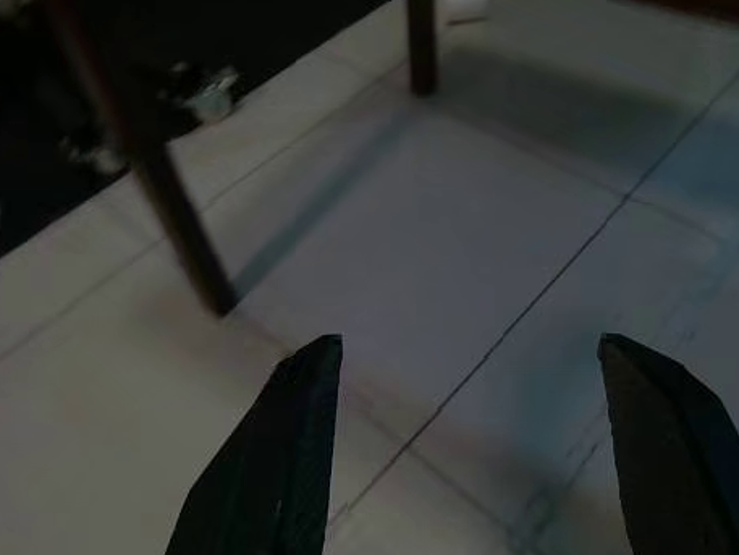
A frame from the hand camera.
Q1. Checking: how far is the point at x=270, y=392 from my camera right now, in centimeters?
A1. Estimated at 9.5 cm.

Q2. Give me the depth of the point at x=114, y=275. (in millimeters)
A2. I'd estimate 1057 mm.

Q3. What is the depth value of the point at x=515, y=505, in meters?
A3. Approximately 0.782 m.

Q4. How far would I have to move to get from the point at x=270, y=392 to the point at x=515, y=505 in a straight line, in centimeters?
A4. 75.8 cm

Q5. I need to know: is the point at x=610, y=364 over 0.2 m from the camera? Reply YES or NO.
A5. NO.

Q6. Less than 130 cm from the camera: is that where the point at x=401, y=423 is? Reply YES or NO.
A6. YES.

